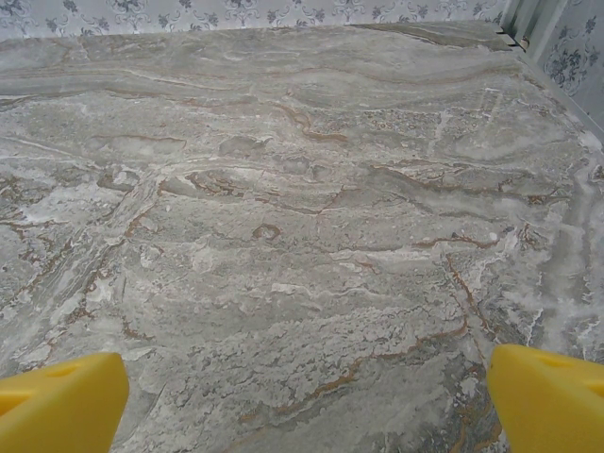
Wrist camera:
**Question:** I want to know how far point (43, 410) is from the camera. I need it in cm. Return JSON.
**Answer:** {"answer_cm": 6.6}

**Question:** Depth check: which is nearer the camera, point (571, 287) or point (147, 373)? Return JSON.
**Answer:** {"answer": "point (147, 373)"}

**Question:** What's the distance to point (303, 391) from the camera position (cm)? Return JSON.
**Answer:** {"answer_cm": 15.0}

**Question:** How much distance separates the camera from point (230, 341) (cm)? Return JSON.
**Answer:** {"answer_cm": 16.3}

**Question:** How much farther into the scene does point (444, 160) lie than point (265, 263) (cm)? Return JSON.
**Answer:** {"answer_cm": 5.0}

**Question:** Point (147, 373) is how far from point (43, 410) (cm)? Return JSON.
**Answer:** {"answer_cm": 9.5}

